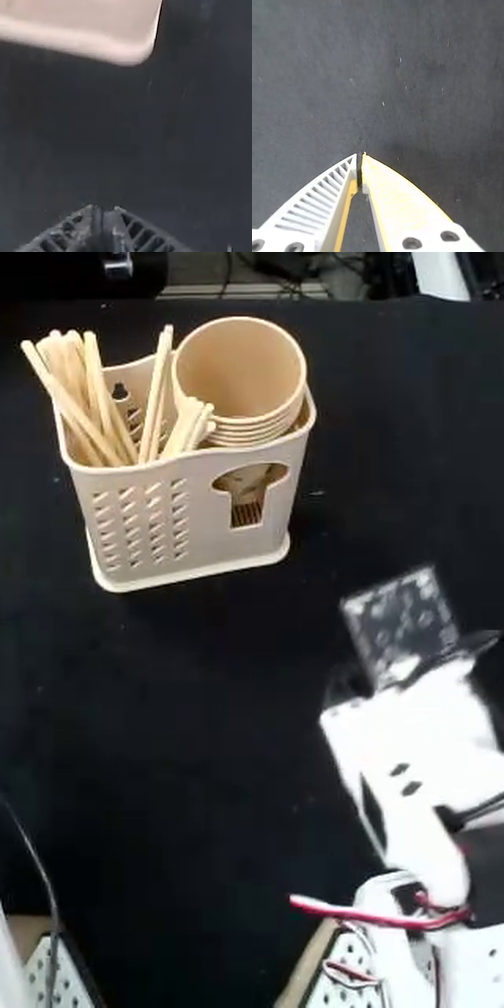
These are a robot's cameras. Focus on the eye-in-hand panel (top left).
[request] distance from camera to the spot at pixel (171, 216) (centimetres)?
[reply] Its depth is about 23.6 cm.
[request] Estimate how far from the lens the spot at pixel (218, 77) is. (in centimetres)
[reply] Around 26.8 cm.
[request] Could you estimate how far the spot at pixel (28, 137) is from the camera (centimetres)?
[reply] Around 24.1 cm.
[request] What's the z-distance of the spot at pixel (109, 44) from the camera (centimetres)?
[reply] 26.5 cm or so.
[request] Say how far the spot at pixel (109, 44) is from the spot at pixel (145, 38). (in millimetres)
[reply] About 21 mm, straight-line.
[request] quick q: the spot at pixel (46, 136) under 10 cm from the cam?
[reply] Nope
